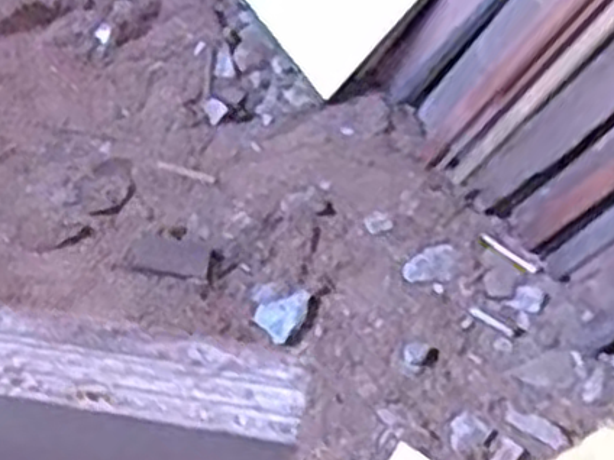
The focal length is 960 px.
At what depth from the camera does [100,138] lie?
1.83 metres

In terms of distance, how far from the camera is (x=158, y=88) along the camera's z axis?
6.246 feet

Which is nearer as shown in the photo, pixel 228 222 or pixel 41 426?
pixel 41 426

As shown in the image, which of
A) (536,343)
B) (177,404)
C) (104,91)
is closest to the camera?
(177,404)

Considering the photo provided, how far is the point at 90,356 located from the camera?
0.986 ft

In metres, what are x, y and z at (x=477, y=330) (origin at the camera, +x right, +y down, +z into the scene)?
(0.282, 0.172, 1.692)

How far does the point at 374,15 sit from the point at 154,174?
0.55m

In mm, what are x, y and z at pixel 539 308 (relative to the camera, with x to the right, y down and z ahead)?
(385, 136, 1708)

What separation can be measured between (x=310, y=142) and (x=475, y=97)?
31.6 cm

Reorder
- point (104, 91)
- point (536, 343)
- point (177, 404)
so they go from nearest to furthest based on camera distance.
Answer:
point (177, 404) → point (536, 343) → point (104, 91)

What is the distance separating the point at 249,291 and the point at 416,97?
51.5 cm

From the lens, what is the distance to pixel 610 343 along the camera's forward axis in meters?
1.66

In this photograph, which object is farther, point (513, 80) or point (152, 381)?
point (513, 80)

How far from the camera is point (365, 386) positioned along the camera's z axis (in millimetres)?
1626

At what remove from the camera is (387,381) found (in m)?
1.63

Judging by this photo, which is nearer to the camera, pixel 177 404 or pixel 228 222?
pixel 177 404

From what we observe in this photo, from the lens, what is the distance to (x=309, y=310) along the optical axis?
1.69m

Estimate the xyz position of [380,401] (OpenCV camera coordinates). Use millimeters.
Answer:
(117, 284, 1614)

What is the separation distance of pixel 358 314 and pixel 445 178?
326mm

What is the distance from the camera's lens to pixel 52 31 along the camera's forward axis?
1.90 metres

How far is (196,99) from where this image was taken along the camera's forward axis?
1.91 metres

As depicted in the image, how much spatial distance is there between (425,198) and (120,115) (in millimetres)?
601

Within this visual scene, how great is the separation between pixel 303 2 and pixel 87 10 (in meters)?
0.45
